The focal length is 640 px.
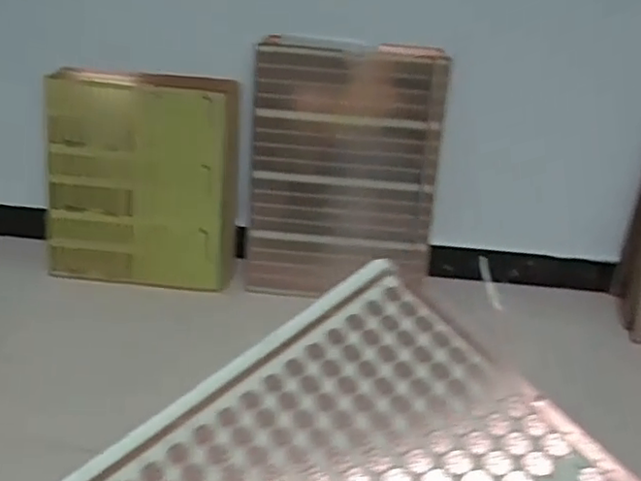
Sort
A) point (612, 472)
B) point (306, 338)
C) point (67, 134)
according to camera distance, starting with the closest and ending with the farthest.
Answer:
point (612, 472)
point (306, 338)
point (67, 134)

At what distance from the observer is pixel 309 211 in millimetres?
1542

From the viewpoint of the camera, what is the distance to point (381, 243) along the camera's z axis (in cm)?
153.2

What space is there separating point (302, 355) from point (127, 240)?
50.46 inches

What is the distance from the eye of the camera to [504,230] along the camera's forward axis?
183.5 centimetres

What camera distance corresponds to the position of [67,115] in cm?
148.6

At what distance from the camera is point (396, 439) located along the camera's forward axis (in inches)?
12.80

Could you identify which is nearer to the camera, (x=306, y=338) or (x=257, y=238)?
(x=306, y=338)

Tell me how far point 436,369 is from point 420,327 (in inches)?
1.06

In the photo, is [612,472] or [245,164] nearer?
[612,472]

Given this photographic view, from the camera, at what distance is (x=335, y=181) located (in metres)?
1.524

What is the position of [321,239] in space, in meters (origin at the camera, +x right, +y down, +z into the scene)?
(0.002, -0.003, 1.551)

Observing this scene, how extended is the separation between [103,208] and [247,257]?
14.26 inches

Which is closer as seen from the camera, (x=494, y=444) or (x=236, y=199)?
(x=494, y=444)

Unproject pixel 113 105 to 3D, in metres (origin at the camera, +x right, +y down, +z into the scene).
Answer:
(-0.476, -0.312, 1.491)

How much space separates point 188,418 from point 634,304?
1.409 metres

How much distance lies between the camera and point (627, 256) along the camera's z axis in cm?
151.3

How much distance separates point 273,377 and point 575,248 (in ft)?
4.923

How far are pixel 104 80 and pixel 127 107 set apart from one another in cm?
7.6

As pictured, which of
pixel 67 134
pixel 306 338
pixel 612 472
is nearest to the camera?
pixel 612 472

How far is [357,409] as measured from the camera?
1.088 feet

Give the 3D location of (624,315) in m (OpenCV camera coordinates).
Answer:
(0.724, 0.179, 1.520)

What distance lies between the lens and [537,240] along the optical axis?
1.762 metres
